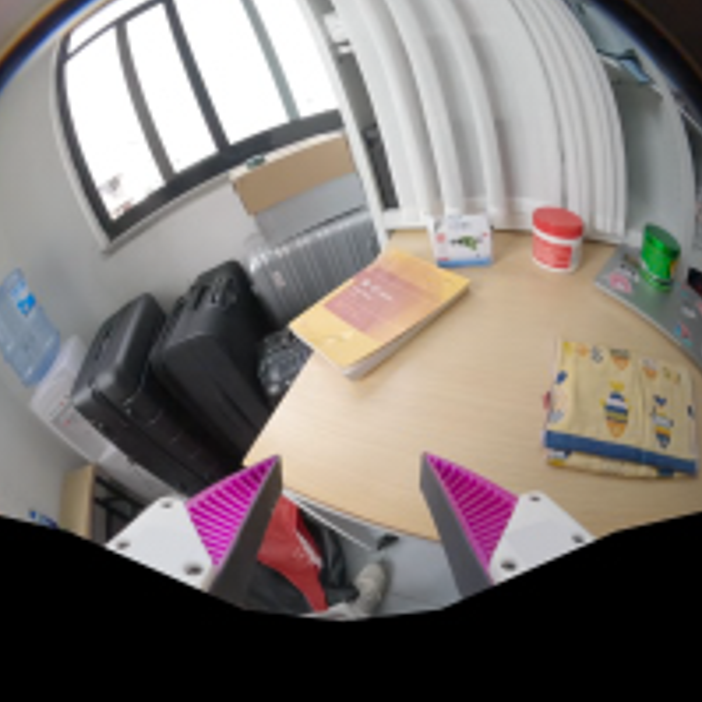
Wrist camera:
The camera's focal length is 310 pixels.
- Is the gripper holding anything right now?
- No, nothing.
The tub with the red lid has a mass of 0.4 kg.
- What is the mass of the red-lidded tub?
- The red-lidded tub has a mass of 0.4 kg.
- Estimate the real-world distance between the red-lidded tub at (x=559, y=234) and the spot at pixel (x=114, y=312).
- 1427 millimeters
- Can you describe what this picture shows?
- A gripper with two pink-ribbed fingers faces a pale wooden table holding a book, a red-lidded tub, a small box, a patterned cloth item and a laptop with a green container on it, with suitcases and a window to the left.
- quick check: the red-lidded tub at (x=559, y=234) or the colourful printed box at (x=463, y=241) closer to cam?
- the red-lidded tub
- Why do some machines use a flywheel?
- A flywheel stores rotational energy and helps keep a machine's speed steady.
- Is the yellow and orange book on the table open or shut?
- The book is shut.
